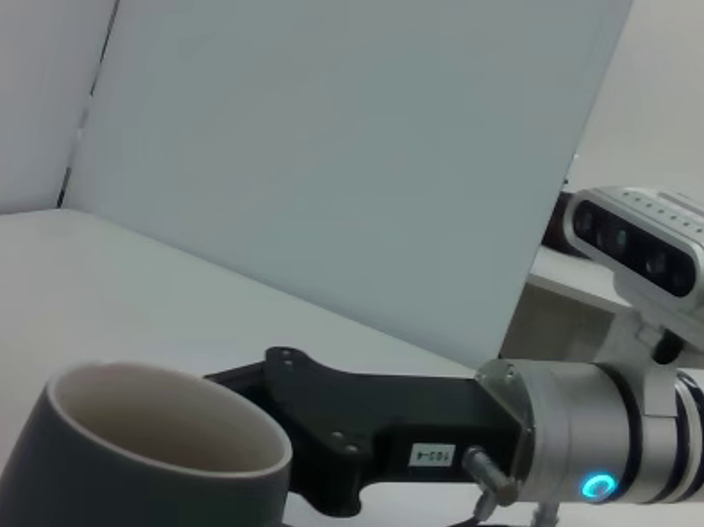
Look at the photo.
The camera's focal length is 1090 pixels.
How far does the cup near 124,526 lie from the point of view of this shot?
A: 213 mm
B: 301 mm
B
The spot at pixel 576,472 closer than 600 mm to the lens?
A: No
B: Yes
B
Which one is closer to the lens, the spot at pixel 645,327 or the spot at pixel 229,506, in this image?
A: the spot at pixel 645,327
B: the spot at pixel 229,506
B
